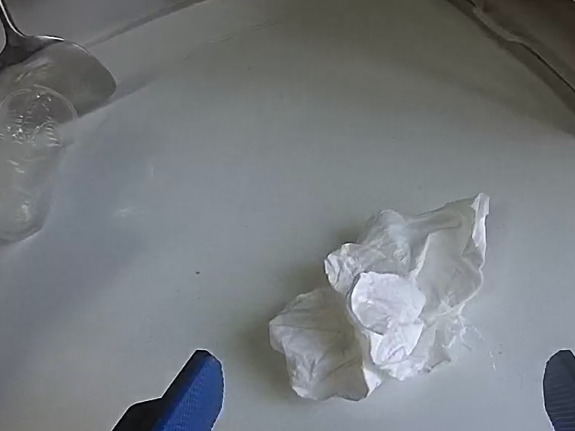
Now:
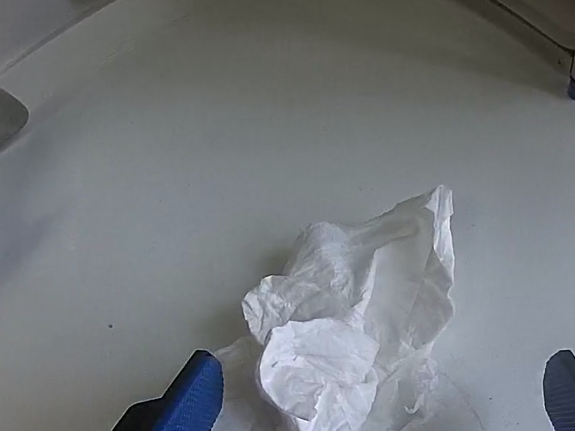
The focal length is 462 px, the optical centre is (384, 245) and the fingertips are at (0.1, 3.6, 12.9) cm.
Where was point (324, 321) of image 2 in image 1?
[392, 276]
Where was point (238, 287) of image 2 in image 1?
[315, 251]
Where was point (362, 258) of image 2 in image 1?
[417, 239]
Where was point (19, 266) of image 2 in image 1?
[103, 215]
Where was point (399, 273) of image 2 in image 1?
[444, 252]
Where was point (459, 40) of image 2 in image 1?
[501, 81]
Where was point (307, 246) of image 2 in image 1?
[378, 225]
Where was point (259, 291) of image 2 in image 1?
[338, 254]
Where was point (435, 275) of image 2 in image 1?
[471, 255]
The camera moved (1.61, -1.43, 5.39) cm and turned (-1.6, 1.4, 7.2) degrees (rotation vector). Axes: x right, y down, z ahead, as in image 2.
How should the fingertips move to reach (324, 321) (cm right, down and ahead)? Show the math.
Same point in image 1: (392, 276)
Lens distortion: small
With the camera's turn undone = (392, 276) rotated by (1.6, -1.4, -7.2) degrees = (384, 263)
Parallax in x = 384 - 324 = 60 px
Pixels from centre = 384 - 384 = 0 px
Depth = (focal length * move right - pixels from centre * move ahead) / parallax = (462 * 1.61 - 0 * 5.39) / 60 = (743.82 - 0) / 60 = 743.82 / 60 = 12.4 cm
Right of the camera = (x - centre x) * depth / focal length = (324 - 384) * 12.4 / 462 = -1.6 cm
Down from the camera = (y - centre y) * depth / focal length = (321 - 245) * 12.4 / 462 = 2.0 cm
From the fingertips = (right, down, depth) - fingertips = (-1.6, 2.0, 12.4) - (0.1, 3.6, 12.9) = (-1.7, -1.6, -0.5) cm
Between the fingers? maybe
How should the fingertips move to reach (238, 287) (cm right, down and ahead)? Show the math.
Same point in image 1: (315, 251)
Lens distortion: too large to triangulate
Depth by eye ~ 16.9 cm
Right of the camera ~ -5.6 cm
Down from the camera ~ 1.6 cm
From the fingertips = (right, down, depth) - fingertips = (-5.6, 1.6, 16.9) - (0.1, 3.6, 12.9) = (-5.7, -2.0, 4.0) cm
Between the fingers? no
